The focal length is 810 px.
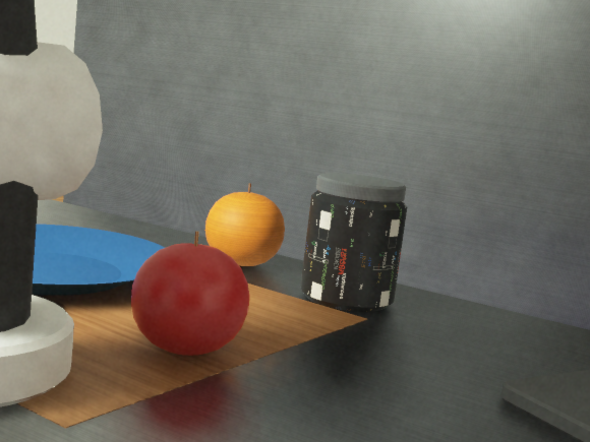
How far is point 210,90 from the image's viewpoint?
1255 millimetres

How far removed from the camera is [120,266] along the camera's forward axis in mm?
762

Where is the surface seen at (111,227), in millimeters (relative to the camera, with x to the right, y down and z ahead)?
(-219, 7, 963)

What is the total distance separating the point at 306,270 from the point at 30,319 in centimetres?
30.2

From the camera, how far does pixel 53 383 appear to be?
0.473m

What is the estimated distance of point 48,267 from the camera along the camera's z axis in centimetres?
73.2

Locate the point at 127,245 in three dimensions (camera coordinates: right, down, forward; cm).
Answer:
(-16.6, 2.4, 80.3)

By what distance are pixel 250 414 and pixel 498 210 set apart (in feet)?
2.123

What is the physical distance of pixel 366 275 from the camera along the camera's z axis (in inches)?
28.09

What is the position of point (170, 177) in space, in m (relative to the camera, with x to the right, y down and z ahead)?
(-0.202, -0.071, 1.309)

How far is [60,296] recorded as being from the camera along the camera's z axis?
664 millimetres

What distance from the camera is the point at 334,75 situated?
45.11 inches

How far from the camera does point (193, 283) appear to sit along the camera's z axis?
20.83 inches

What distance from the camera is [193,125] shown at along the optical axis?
1276mm
